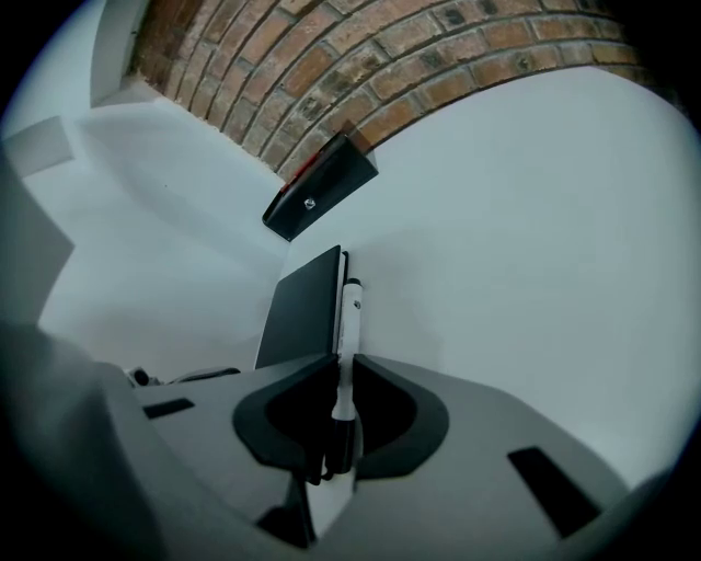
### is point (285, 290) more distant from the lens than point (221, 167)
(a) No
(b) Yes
(a) No

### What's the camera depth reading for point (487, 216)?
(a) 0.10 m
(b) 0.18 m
(a) 0.10 m

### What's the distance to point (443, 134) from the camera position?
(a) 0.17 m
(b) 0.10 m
(a) 0.17 m

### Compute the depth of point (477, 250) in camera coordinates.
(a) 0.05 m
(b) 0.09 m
(b) 0.09 m

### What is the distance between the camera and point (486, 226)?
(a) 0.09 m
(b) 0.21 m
(a) 0.09 m

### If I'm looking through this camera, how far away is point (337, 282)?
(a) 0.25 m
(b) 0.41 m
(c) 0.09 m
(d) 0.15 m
(d) 0.15 m

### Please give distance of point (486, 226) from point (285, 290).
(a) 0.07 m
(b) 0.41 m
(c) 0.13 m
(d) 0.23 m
(d) 0.23 m

